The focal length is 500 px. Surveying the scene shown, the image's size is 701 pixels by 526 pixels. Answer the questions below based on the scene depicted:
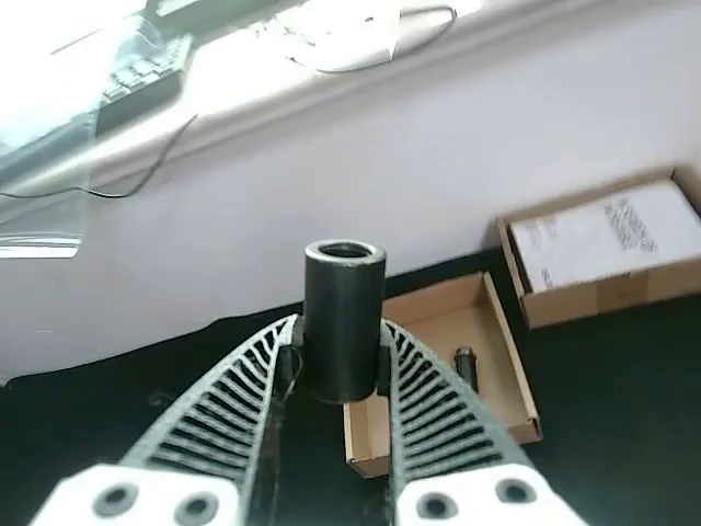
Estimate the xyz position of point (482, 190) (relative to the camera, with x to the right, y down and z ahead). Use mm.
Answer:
(135, -66, 497)

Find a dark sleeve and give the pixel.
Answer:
[344,290]

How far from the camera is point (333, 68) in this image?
1.286ft

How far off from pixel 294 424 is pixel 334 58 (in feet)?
1.12

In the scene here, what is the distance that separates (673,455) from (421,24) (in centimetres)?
36.0

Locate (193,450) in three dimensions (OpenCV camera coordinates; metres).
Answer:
(-0.027, 0.034, 0.088)

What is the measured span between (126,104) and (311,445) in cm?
35.5

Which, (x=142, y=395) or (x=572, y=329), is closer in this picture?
(x=572, y=329)

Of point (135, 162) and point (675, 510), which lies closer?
point (675, 510)

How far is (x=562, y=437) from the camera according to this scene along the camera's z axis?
39.0 centimetres

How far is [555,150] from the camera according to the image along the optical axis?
1.526 feet

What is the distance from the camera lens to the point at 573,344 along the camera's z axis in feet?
1.43

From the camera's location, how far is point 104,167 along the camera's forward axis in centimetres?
46.1

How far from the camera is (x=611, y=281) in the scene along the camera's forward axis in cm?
41.5

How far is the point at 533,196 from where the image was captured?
501 millimetres

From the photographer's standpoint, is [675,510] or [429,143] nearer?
[675,510]

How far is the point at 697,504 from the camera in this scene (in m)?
0.33

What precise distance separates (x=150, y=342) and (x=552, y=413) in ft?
1.66
